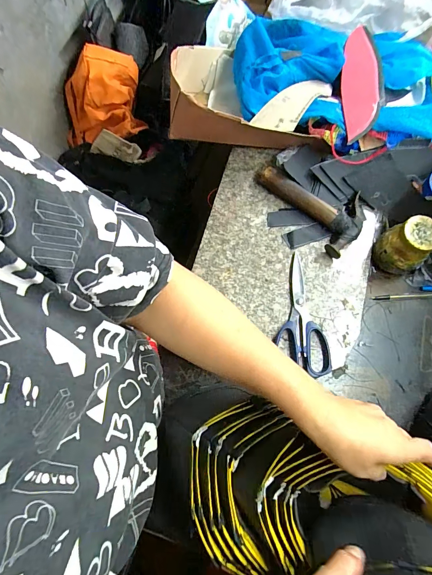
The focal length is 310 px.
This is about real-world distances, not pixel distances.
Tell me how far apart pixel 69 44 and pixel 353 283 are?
813 mm

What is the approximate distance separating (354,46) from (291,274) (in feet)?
1.315

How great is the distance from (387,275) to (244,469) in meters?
0.373

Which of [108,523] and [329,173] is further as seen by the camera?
[329,173]

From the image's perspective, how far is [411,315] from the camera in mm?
486

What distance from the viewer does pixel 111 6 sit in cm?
74.2

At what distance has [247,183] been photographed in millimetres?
536

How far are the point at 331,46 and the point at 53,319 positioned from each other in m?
0.581

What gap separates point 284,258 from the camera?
493 mm

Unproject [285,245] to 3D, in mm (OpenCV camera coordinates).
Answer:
(113, -68, 499)

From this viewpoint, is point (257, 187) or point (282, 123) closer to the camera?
point (282, 123)

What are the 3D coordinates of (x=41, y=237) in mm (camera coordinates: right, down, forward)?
(-107, -31, 196)

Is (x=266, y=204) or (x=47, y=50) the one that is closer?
(x=266, y=204)

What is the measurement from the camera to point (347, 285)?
48.0 centimetres

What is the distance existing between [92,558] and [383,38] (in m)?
0.809

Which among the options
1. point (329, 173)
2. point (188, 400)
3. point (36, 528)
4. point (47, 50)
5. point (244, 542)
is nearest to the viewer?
point (36, 528)

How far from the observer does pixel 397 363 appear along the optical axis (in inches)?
18.28

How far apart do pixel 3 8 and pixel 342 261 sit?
75.7 cm

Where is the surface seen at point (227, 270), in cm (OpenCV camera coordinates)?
(1.9, -2.8, 48.7)

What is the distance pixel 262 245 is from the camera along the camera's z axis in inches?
19.70

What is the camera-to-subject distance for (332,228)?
492mm

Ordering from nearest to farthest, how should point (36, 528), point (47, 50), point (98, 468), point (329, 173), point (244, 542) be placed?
point (36, 528) < point (98, 468) < point (244, 542) < point (329, 173) < point (47, 50)

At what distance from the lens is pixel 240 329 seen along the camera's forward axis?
0.984 ft
